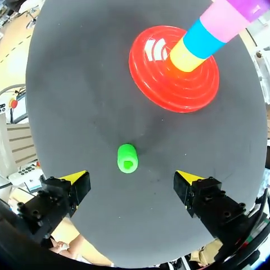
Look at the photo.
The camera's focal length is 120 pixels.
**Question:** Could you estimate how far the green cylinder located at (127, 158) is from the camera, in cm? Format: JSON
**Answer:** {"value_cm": 12.7}

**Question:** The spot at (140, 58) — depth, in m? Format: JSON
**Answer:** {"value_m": 0.146}

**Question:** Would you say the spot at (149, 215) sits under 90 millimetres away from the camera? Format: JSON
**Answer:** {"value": false}

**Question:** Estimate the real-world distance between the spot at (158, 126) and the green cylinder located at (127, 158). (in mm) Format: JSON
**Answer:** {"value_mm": 80}

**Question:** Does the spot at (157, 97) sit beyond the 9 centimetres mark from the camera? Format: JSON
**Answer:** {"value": true}

